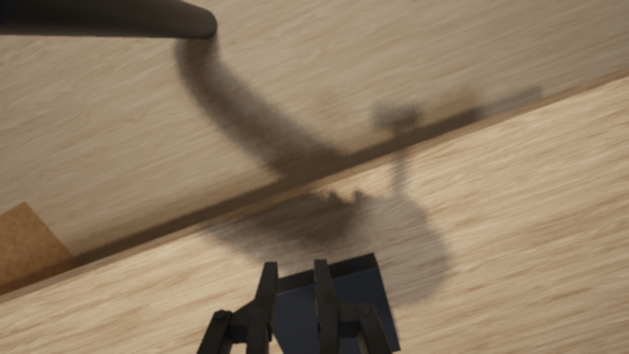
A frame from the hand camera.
Q: fingers -> the box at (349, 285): lateral, vertical, depth in centimeters? Roughly is fine. Leave out the unit. Count right and down and forward as positive.
A: [+6, +19, +20]
Q: How far are you from pixel (314, 337)? Measure from the fingertips. (Unit: centimeters) Roughly is fine. Leave out the unit.
A: 35
Q: Tell me the distance from the viewpoint to pixel (563, 147). (Unit: centimeters) Roughly is fine. Leave out the unit.
A: 39
Q: Find the left/right offset of pixel (563, 147) relative to the tips of the gripper. (Unit: centimeters) Roughly is fine. Leave out the unit. Positive means right.
A: +33
Q: Lateral offset, tool tip to pixel (596, 106) in centimeters? Roughly is fine. Leave out the unit. Use signs: + is right.
A: +36
Q: Give the along-axis distance from the fingertip plane to pixel (596, 106). (Unit: centimeters) Roughly is fine. Leave out the unit.
A: 23
